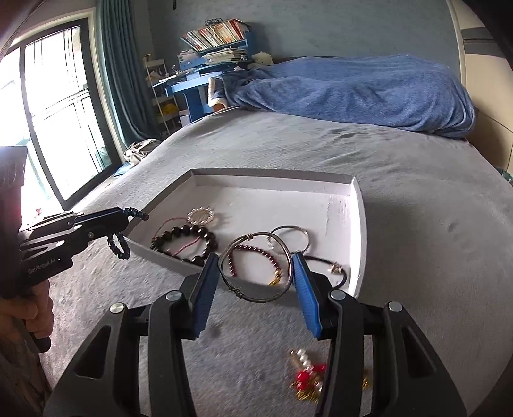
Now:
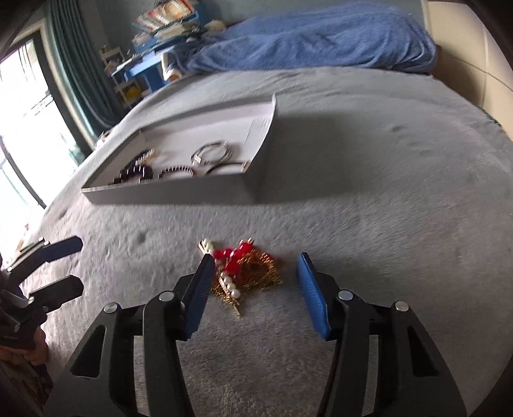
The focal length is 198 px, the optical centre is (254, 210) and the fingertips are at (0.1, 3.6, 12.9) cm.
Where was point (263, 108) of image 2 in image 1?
[337, 188]
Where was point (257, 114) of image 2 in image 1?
[331, 192]
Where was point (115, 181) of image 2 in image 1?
[165, 236]
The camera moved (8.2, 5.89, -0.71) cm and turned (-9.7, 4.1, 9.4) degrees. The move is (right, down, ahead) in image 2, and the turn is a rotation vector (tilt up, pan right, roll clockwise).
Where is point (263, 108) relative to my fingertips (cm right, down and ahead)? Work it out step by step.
Same point in image 1: (337, 188)
Lens distortion: too large to triangulate
Depth ~ 27.5 cm
Right of the camera ~ 1.4 cm
Down from the camera ~ -15.6 cm
From the fingertips = (right, down, depth) - fingertips = (1.4, -15.6, 27.5) - (0.1, 3.6, 12.9) = (1.3, -19.2, 14.6) cm
Between the fingers? no
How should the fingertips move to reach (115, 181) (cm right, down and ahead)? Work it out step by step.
Same point in image 1: (165, 236)
Lens distortion: too large to triangulate
Depth ~ 25.2 cm
Right of the camera ~ -21.6 cm
Down from the camera ~ -4.5 cm
From the fingertips = (right, down, depth) - fingertips = (-21.6, -4.5, 25.2) - (0.1, 3.6, 12.9) = (-21.7, -8.1, 12.3) cm
Between the fingers? no
